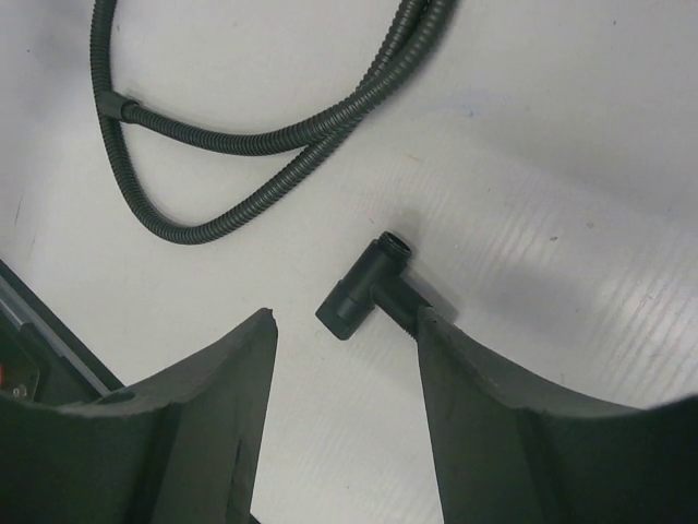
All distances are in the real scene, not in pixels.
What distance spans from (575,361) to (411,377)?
0.277 feet

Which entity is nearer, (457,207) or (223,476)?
(223,476)

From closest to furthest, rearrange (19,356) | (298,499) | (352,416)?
(352,416), (298,499), (19,356)

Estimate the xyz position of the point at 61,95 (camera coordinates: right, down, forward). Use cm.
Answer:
(-27.1, -16.2, 39.6)

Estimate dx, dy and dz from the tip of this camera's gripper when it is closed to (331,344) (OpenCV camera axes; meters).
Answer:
(-0.010, 0.030, 0.116)

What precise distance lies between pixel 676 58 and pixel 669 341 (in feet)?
0.402

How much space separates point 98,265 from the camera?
0.376m

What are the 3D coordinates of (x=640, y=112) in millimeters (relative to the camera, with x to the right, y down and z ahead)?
(130, -69, 188)

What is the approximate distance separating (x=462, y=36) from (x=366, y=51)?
0.056m

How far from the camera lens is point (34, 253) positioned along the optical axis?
0.427 m

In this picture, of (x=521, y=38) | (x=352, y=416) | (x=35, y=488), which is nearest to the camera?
(x=35, y=488)

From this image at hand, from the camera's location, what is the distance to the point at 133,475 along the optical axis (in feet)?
0.186

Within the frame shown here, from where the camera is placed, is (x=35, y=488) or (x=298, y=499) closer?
(x=35, y=488)

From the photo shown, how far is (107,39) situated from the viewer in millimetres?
358

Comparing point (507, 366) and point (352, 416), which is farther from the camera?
point (352, 416)

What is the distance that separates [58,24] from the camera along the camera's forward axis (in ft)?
1.296

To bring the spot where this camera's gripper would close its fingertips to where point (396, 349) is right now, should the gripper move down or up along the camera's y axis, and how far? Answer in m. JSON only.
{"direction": "down", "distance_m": 0.030}

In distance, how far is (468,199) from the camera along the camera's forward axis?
0.224m

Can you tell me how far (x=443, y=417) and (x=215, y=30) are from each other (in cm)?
31.1

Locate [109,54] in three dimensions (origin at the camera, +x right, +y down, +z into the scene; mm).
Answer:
(-206, -183, 361)

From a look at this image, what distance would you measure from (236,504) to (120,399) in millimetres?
43

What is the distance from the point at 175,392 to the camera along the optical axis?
7.8 cm

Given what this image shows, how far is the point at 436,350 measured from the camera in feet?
0.371

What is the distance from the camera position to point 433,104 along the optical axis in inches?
9.13

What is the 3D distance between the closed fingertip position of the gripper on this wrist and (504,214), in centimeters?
11.4

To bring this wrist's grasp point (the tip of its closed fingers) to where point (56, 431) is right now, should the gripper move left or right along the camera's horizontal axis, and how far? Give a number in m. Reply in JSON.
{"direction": "left", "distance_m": 0.029}

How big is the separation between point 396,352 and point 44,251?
37.8 cm
